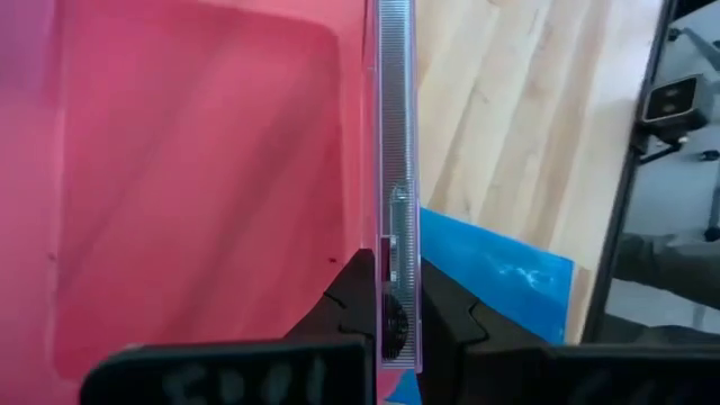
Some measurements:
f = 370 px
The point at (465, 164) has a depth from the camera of 0.300 m.
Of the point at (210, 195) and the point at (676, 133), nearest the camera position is the point at (210, 195).
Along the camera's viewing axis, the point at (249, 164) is 0.240 m out.
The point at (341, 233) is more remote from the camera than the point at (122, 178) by 0.044 m.
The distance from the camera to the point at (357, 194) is 0.264 m.
